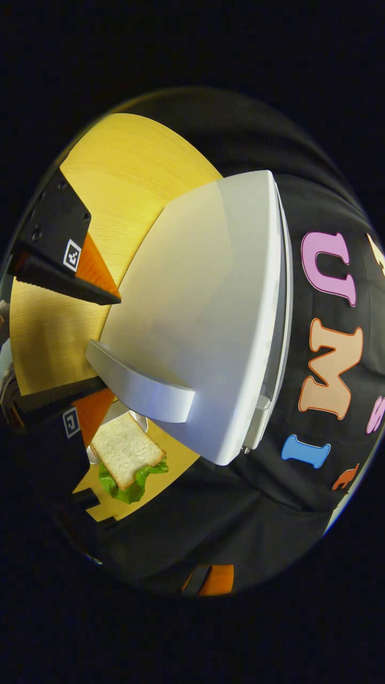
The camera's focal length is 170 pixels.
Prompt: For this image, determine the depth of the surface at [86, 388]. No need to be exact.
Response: Close to 90 millimetres.

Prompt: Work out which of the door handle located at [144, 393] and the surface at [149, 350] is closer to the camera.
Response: Closer: the door handle located at [144, 393]

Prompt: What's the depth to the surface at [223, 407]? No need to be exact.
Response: 85 millimetres.

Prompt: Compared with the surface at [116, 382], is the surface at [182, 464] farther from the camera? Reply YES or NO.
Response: YES

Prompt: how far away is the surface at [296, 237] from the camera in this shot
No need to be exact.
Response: That's 451 millimetres.

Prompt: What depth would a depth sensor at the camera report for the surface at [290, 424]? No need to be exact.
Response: I'd say 494 millimetres.

